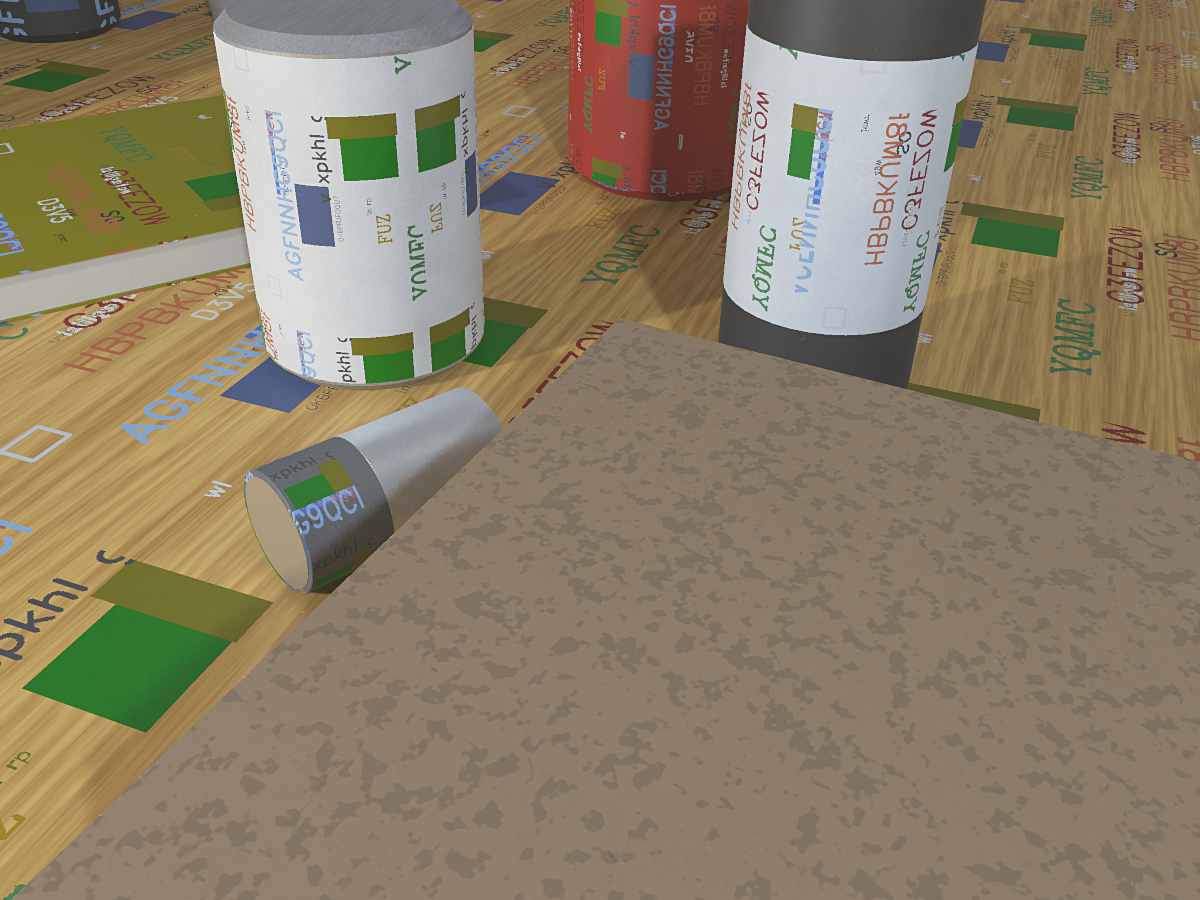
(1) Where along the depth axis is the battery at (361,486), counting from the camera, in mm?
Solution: approx. 274 millimeters
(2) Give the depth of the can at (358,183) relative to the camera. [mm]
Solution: approx. 323 millimeters
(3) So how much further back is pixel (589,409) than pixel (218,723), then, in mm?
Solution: approx. 73 millimeters
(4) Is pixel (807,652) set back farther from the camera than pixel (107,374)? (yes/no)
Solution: no
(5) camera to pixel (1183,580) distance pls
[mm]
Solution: approx. 197 millimeters
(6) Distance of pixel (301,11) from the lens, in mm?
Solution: approx. 324 millimeters
